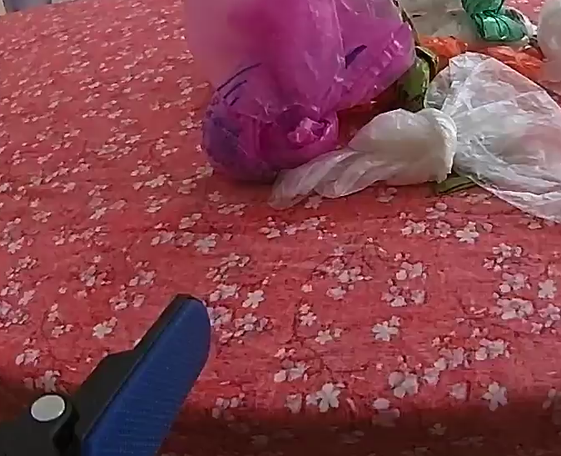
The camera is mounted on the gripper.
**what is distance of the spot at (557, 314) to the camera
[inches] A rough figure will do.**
Around 6 in.

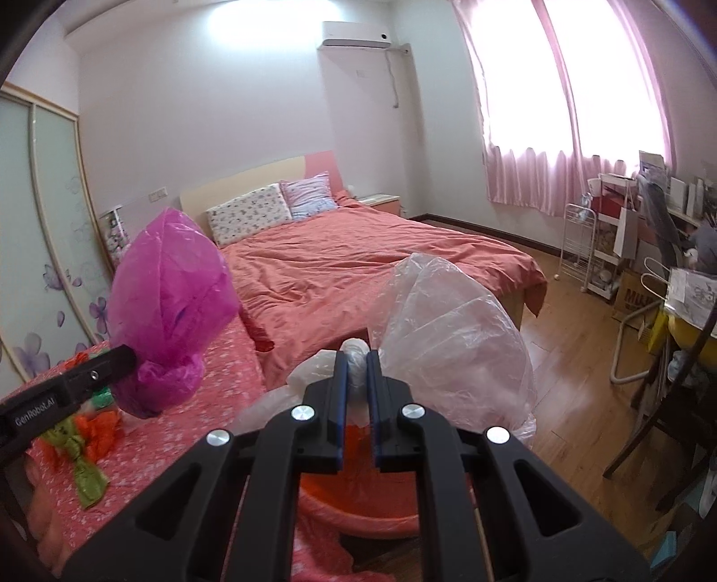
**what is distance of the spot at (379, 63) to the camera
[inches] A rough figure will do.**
Around 90 in.

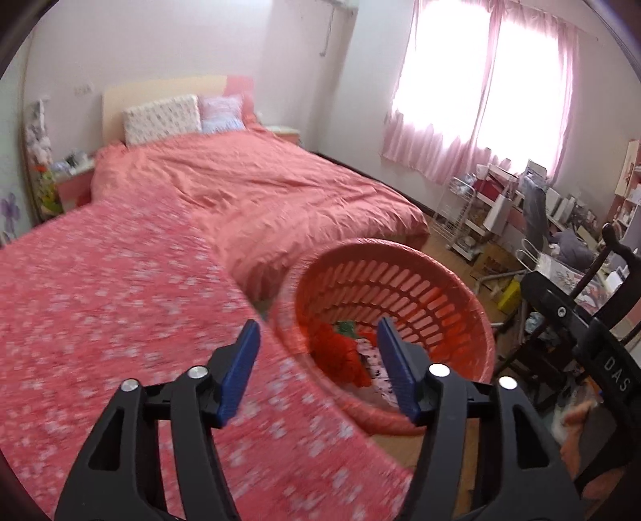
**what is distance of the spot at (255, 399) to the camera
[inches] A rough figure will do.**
Around 6 in.

